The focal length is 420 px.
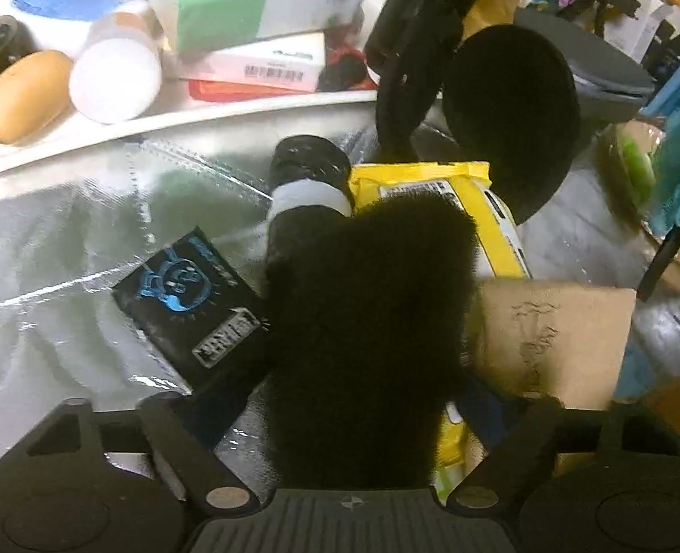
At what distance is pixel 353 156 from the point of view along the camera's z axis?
274mm

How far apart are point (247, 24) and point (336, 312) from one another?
0.196 m

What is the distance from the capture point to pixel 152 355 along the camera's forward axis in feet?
0.582

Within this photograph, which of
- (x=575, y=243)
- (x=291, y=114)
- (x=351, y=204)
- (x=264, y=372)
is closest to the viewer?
(x=264, y=372)

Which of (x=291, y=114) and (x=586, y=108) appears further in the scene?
(x=586, y=108)

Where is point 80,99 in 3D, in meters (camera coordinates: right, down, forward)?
(-0.142, -0.096, 0.181)

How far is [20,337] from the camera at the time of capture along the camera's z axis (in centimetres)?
15.9

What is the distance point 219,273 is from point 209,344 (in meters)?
0.031

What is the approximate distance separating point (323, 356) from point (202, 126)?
18.2 centimetres

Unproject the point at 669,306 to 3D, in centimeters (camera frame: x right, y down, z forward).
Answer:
(33.1, 3.0, 32.6)

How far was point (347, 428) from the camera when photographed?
0.419 ft

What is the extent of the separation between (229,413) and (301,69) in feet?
0.747

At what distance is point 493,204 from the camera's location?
0.200 metres

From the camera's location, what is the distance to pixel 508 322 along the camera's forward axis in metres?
0.145

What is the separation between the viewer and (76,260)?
0.607 ft

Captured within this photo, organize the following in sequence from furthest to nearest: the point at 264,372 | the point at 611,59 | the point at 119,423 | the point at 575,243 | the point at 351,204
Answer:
1. the point at 611,59
2. the point at 575,243
3. the point at 351,204
4. the point at 264,372
5. the point at 119,423

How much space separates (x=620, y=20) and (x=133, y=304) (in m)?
0.685

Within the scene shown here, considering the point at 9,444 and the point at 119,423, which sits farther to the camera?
the point at 9,444

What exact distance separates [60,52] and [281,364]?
232 millimetres

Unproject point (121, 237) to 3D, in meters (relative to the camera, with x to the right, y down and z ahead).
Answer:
(-0.115, -0.020, 0.198)

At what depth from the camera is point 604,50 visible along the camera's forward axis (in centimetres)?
36.4

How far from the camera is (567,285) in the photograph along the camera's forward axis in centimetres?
15.3
